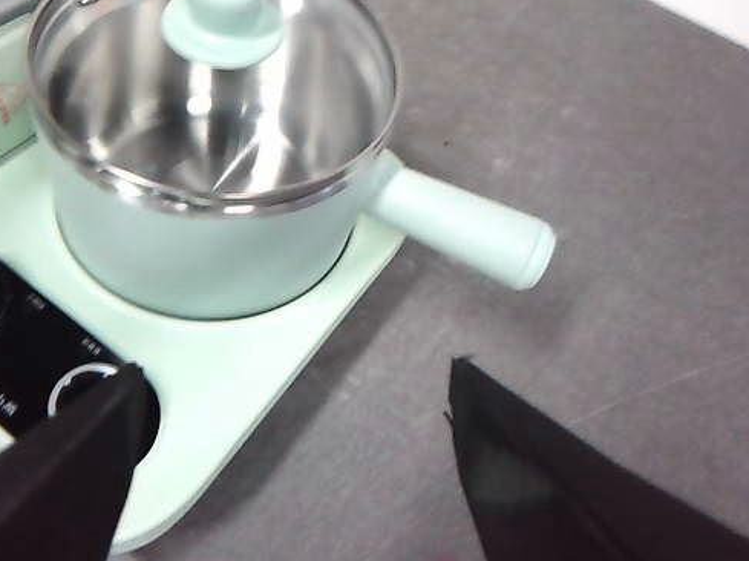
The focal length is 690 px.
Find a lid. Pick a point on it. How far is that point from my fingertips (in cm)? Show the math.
Where the fingertips would meet: at (301, 384), depth ≈ 12.3 cm
Lid: at (176, 36), depth ≈ 27.1 cm
Forward = object depth - fingertip depth = 27.1 - 12.3 = 14.8 cm
Right of the fingertips ≈ -4.8 cm
Down from the fingertips ≈ -10.1 cm
Distance = √(forward² + right² + down²) = √(14.8² + (-4.8)² + (-10.1)²) = 18.5 cm
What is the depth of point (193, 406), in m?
0.294
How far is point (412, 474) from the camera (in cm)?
34.6
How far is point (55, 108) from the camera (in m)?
0.288
